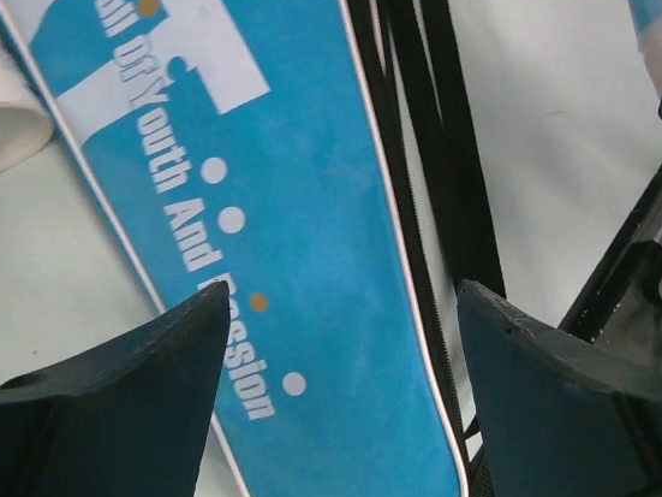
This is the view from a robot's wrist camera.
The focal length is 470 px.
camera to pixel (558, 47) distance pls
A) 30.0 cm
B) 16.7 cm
A
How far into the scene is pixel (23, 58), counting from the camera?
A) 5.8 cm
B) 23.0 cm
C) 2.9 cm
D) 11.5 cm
B
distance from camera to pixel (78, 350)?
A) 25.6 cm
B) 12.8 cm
A
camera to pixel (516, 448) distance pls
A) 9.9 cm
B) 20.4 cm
A
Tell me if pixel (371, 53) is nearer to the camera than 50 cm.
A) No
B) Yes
B
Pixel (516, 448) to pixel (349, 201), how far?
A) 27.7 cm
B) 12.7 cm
B
